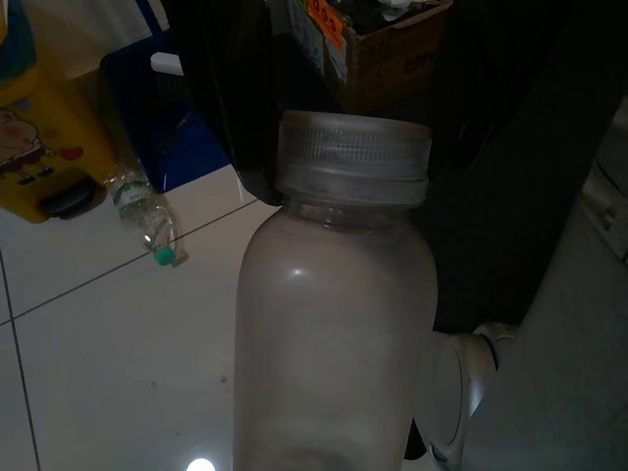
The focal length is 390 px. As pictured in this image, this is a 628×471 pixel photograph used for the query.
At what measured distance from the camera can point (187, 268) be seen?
567 mm

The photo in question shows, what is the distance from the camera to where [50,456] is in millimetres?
479

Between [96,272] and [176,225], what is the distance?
5.21 inches

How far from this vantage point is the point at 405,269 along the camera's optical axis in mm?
93

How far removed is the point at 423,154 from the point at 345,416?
0.240 feet

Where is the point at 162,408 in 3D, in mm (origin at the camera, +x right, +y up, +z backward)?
(-198, -214, -497)

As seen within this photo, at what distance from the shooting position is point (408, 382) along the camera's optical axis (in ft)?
0.367

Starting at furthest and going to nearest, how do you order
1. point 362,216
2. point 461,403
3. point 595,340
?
point 461,403
point 595,340
point 362,216

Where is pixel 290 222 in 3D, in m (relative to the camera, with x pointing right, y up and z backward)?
(-0.006, 0.004, -0.090)

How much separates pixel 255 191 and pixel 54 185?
62.2cm

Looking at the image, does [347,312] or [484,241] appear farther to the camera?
[484,241]

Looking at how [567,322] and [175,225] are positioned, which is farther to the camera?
[175,225]

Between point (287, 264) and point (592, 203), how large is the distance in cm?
9.4

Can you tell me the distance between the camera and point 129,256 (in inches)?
22.74

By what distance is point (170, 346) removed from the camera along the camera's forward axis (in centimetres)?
52.6

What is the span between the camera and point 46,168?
0.542 m

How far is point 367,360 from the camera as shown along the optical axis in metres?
0.100

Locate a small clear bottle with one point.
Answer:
[147,217]
